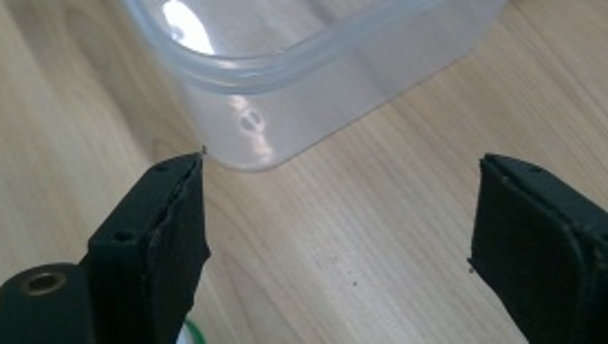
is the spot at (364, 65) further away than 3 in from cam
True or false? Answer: True.
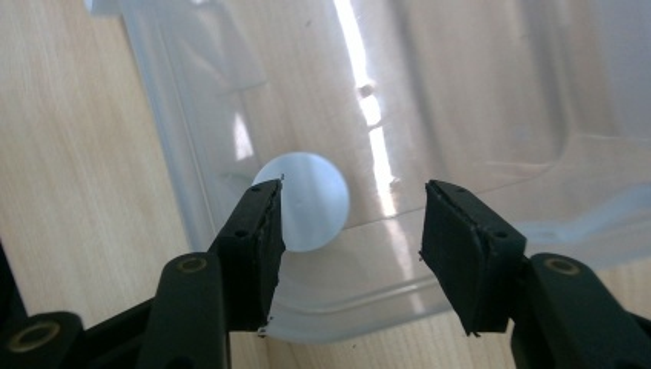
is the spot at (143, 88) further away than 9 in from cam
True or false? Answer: False.
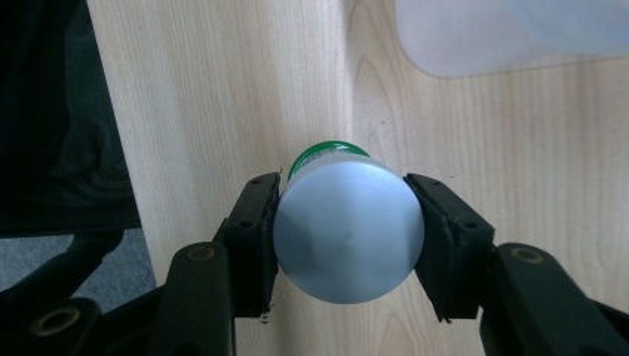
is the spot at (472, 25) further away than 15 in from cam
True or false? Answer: False.
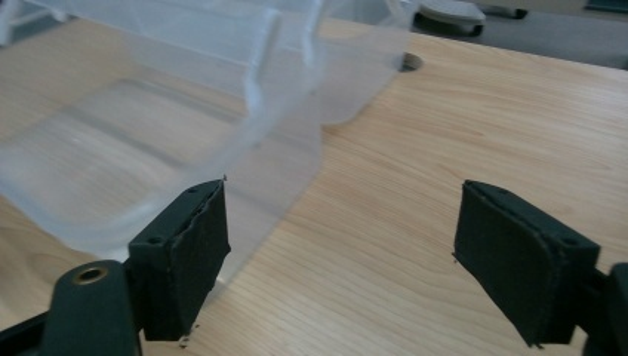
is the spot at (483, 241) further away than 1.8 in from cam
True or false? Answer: True.
